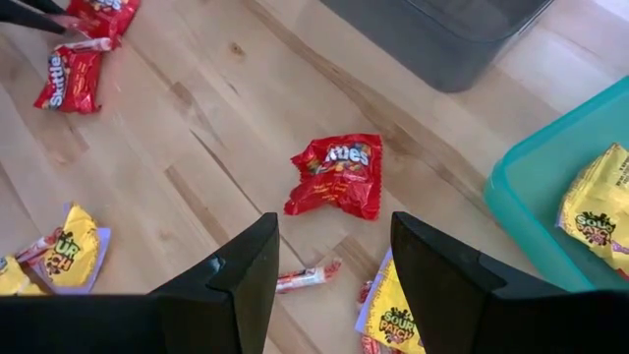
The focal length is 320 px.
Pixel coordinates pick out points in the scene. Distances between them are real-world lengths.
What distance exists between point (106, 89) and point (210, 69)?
0.380ft

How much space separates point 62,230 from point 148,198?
71 mm

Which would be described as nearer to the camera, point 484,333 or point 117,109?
point 484,333

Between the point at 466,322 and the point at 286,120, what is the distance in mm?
232

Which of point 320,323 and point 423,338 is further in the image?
point 320,323

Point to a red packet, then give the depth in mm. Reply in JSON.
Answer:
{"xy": [335, 176], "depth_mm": 235}

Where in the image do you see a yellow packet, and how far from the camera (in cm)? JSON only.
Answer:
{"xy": [595, 212], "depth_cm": 20.2}

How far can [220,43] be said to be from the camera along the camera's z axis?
30.9 centimetres

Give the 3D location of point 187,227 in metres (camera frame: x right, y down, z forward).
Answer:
(-0.108, 0.045, 0.275)

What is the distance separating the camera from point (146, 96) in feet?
1.027

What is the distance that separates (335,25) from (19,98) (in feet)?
1.149

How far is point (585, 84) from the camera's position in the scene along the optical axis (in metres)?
0.236

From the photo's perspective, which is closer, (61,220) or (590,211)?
(590,211)

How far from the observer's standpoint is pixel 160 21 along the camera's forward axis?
1.084 feet

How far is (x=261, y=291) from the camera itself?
78 mm

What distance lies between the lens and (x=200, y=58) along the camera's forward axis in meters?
0.310

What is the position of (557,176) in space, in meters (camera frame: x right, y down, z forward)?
(0.175, 0.001, 0.226)

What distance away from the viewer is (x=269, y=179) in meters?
0.270

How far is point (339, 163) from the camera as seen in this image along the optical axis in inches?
9.35
